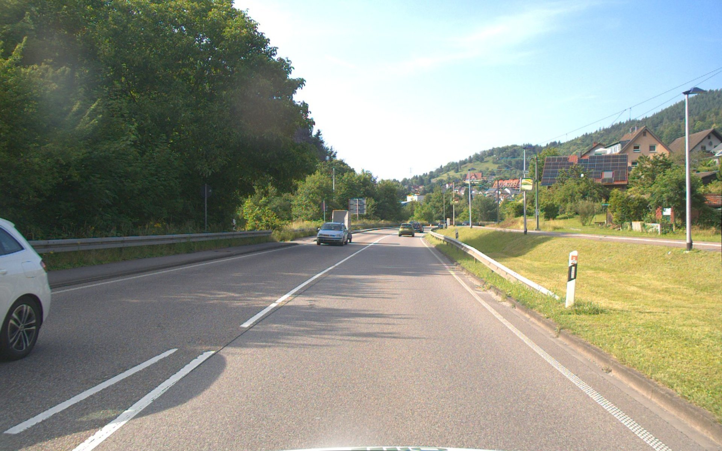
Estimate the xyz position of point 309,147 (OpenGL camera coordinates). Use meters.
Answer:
(-3.47, 4.28, -36.81)

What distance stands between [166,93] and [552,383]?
2453cm

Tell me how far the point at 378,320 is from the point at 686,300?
703 centimetres

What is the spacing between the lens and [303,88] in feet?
104

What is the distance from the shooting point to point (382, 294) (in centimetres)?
1362

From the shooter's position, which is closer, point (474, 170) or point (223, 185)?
point (223, 185)

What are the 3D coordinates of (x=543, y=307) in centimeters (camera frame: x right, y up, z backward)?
(295, -137, -1015)

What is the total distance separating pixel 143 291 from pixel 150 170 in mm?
11936

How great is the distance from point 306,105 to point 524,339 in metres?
26.1

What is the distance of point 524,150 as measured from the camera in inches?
1302

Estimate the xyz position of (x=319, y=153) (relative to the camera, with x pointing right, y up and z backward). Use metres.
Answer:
(-2.72, 3.68, -34.42)

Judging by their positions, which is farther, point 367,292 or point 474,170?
point 474,170

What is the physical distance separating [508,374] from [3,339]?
5186 millimetres

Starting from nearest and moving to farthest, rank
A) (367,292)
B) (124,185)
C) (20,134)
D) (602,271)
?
(367,292)
(20,134)
(602,271)
(124,185)

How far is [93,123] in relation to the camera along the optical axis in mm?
18806

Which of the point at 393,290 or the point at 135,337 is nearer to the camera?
the point at 135,337

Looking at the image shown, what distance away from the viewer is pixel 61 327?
289 inches

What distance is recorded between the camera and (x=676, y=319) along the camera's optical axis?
9.22 metres

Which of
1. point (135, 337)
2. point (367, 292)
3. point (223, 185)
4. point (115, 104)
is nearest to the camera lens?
point (135, 337)

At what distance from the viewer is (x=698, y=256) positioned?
17062mm

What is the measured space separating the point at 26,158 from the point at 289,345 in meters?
12.5

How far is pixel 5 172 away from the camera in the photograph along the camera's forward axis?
14.4m

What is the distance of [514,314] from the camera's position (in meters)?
10.8
